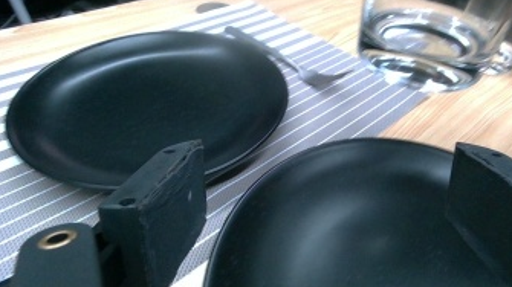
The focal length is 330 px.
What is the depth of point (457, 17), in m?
0.131
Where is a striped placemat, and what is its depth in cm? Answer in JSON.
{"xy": [22, 202], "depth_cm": 21.5}
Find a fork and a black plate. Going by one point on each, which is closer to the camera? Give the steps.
Fork: pixel (314, 78), depth ≈ 34.6 cm
Black plate: pixel (149, 92), depth ≈ 29.5 cm
Depths: 29.5 < 34.6
Answer: black plate
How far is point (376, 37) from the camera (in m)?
0.150
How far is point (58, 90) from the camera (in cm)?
27.5
